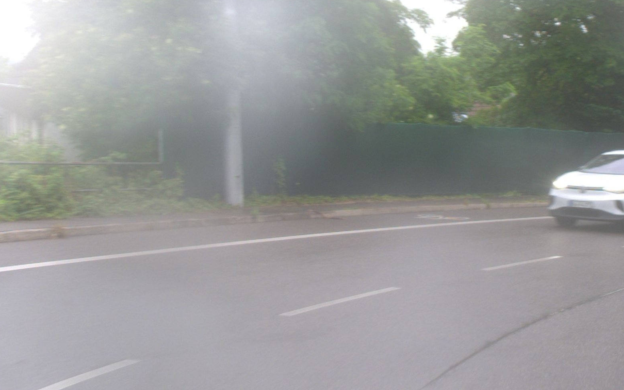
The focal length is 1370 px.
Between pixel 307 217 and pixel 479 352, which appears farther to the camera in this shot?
pixel 307 217

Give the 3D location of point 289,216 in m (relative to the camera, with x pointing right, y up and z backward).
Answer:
(-0.41, -0.40, -25.36)

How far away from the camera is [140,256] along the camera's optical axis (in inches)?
698

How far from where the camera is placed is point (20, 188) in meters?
21.2

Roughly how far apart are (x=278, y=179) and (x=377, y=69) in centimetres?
327

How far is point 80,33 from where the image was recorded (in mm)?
27099

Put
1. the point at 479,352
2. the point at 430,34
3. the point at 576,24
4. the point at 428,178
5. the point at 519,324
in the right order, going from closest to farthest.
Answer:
the point at 479,352, the point at 519,324, the point at 430,34, the point at 428,178, the point at 576,24

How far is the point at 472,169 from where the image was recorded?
112ft

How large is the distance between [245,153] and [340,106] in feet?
14.0

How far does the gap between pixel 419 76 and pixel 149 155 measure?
10.6m

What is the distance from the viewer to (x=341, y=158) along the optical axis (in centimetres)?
2995

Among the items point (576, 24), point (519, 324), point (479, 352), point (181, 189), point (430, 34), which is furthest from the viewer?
point (576, 24)

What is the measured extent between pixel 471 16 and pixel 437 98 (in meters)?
8.54

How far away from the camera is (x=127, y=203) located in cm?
2361

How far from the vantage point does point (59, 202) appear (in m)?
21.9

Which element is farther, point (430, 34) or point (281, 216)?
point (430, 34)

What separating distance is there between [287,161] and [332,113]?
2200mm

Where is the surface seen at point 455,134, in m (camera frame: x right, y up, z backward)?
(3.50, 1.48, -33.32)

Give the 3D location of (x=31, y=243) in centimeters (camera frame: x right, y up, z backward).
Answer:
(-380, -65, -1860)

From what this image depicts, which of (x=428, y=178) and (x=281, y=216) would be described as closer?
(x=281, y=216)

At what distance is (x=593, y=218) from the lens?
2787 centimetres

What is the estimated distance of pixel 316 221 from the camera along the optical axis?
25.4 metres

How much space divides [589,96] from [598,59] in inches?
236
